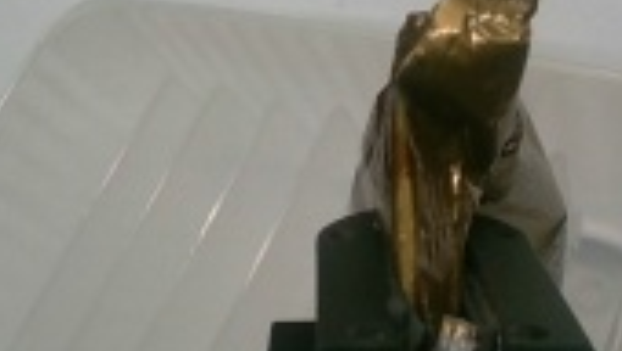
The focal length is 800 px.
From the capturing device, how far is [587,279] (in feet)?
0.875

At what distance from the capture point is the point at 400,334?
79 mm

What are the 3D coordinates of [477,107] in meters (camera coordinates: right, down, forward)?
(0.019, -0.008, 0.092)

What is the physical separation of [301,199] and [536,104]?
9.8cm

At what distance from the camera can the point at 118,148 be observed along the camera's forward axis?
32.2 cm

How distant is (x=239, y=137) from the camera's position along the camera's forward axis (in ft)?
1.005

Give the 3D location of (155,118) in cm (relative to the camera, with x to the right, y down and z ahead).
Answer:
(-6.1, -2.2, 32.0)

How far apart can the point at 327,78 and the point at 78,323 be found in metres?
0.125

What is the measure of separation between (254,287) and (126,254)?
2.05 inches

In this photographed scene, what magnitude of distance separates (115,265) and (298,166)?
7.7 centimetres

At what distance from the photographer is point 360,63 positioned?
0.842ft

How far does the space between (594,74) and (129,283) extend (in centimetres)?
17.8

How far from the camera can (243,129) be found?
307mm

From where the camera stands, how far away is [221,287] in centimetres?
28.4

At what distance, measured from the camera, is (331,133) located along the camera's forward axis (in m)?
0.285

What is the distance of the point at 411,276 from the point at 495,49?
2.7 centimetres

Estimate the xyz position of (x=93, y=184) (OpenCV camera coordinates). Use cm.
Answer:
(-8.6, 0.4, 32.0)

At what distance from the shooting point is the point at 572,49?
12.41 inches
